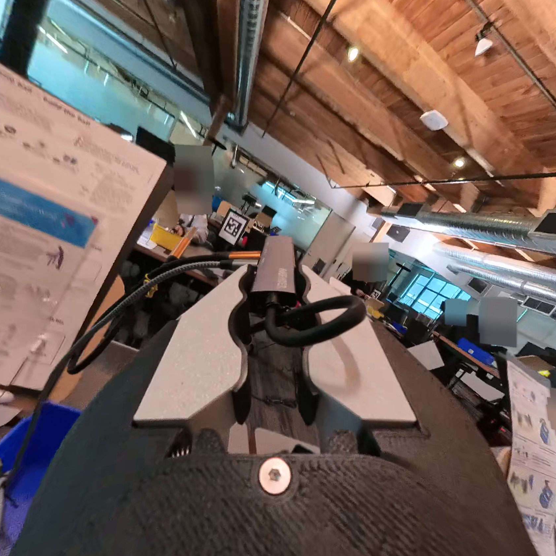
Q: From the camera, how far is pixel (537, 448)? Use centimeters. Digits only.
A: 67.4
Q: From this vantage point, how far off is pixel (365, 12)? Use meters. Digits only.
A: 2.619
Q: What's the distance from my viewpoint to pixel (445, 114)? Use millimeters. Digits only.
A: 2996
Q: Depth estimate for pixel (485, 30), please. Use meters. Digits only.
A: 2.319
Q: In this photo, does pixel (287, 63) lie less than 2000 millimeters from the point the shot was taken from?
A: no
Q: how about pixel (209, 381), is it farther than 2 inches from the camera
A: yes
